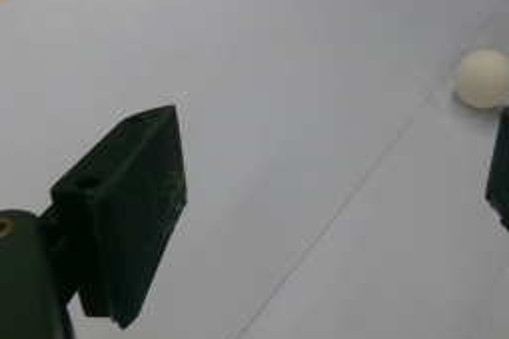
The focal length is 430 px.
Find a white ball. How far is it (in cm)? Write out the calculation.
Position in the image: (488, 66)
Opposite edges: (486, 50), (486, 106)
Span in the image = 106 - 50 = 56 px
Real span ≈ 3.7 cm
Depth = focal length · real span / span in the image = 430 · 3.7 / 56 = 28.4 cm
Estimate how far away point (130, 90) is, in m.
0.284
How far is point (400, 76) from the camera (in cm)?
32.4
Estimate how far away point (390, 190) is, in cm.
26.1
